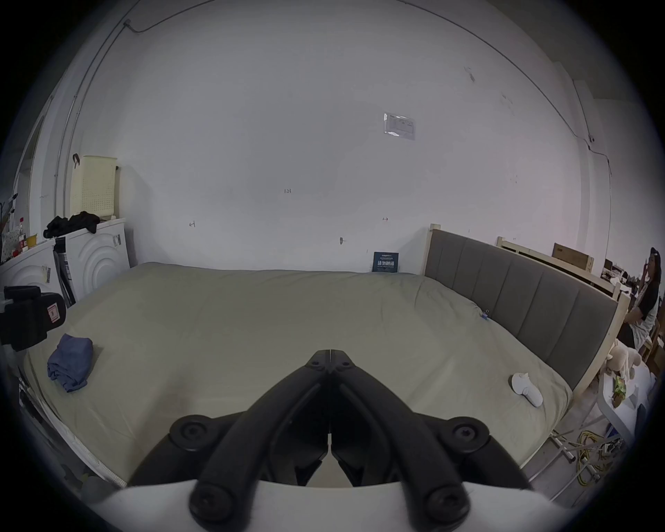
1. From the camera's point of view, is the point at <200, 247> or the point at <287, 388> farther away?
The point at <200, 247>.
2. From the camera's point of view, is the point at <466, 259> or the point at <180, 389> farther away?
The point at <466, 259>.
3. From the camera's point of view, is the point at <372, 319> or the point at <479, 203> farther away?
The point at <479, 203>.
4. the point at <179, 222> further than 70 inches from cam
No.
5. Roughly how far is the point at <372, 319> from the point at <466, 259> in the actual scene?
23.2 inches.
6. I'd like to know the distance between the point at <179, 222> and the point at <479, 203>.
87.1 inches.
7. how far away is the point at <200, 247> from the point at <180, 389>
41.0 inches.
